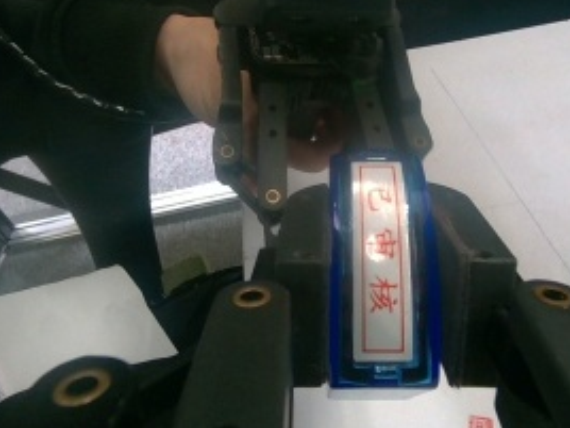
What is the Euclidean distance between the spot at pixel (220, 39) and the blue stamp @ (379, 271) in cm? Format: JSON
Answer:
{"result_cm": 12.9}
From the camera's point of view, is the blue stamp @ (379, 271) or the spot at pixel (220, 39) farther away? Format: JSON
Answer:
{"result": "spot at pixel (220, 39)"}
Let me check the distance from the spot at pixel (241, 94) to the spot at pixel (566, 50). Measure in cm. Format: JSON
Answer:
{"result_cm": 41.3}
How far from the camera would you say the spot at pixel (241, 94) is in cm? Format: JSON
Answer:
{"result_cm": 17.4}
